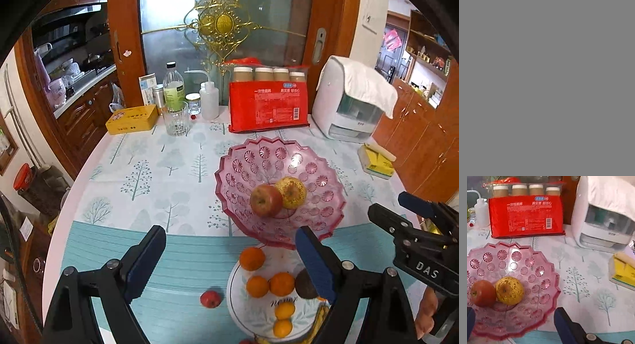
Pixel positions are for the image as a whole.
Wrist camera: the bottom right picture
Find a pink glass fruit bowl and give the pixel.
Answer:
(504,257)

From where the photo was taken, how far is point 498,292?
0.953ft

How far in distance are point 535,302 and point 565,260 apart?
210mm

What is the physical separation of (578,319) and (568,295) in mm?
75

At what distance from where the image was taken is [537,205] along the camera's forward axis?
47.3cm

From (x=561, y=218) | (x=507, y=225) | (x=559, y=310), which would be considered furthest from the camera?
(x=561, y=218)

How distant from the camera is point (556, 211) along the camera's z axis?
1.672 feet

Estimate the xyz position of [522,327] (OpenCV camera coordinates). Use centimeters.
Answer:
(-5.0, 13.0, 23.9)

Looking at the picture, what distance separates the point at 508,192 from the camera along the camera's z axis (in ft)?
1.428

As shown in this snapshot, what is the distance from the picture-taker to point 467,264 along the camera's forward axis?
1.059 feet

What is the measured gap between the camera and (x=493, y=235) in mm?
479

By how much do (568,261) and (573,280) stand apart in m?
0.078

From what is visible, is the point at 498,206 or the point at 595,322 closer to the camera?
the point at 595,322

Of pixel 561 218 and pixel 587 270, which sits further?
pixel 561 218

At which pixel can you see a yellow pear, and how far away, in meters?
(510, 290), 0.291 meters

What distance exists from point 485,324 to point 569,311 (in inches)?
8.40

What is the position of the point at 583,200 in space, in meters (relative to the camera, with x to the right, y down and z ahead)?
(0.121, -0.199, 0.433)

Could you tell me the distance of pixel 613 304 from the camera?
1.270 ft

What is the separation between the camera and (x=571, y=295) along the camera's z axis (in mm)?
382

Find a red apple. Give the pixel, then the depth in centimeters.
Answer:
(483,293), 26.2 centimeters
